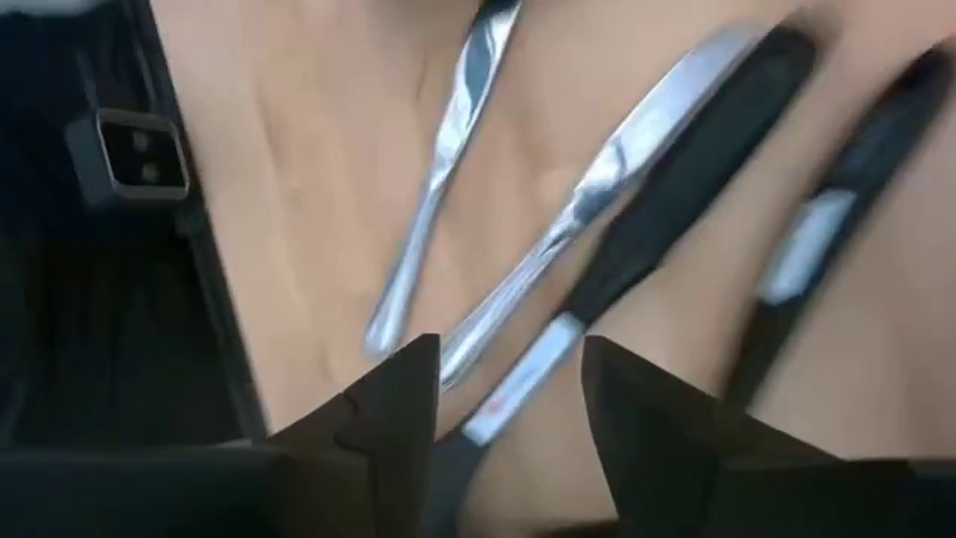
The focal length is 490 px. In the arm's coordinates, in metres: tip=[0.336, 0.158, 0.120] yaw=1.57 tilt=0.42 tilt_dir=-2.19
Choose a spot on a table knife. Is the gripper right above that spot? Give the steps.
Table knife: pixel (894, 124)
Where the gripper would land: (584, 286)
Error right in the picture ≈ 0.104 m
Error up in the picture ≈ 0.063 m
Picture right, in the arm's axes = (cos(yaw), sin(yaw)) = (cos(1.57), sin(1.57)) = (0.001, 1.000)
Picture up, in the arm's axes = (-sin(yaw), cos(yaw)) = (-1.000, 0.001)
Move = error right × picture right + error up × picture up = 0.104 × (0.001, 1.000) + 0.063 × (-1.000, 0.001) = (-0.063, 0.104) m
Goal = tip + move = (0.336, 0.158) + (-0.063, 0.104) = (0.273, 0.262) m
Distance to move = √((-0.063)² + 0.104²) = 0.122 m
Lined up (within 0.02 m)? 0.122 ≥ 0.02, so no
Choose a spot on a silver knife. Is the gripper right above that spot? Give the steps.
Silver knife: pixel (486, 44)
Where the gripper would land: (584, 286)
Error right in the picture ≈ -0.050 m
Error up in the picture ≈ 0.110 m
Picture right, in the arm's axes = (cos(yaw), sin(yaw)) = (cos(1.57), sin(1.57)) = (0.001, 1.000)
Picture up, in the arm's axes = (-sin(yaw), cos(yaw)) = (-1.000, 0.001)
Move = error right × picture right + error up × picture up = -0.050 × (0.001, 1.000) + 0.110 × (-1.000, 0.001) = (-0.110, -0.050) m
Goal = tip + move = (0.336, 0.158) + (-0.110, -0.050) = (0.226, 0.108) m
Distance to move = √((-0.110)² + (-0.050)²) = 0.121 m
Lined up (within 0.02 m)? 0.121 ≥ 0.02, so no
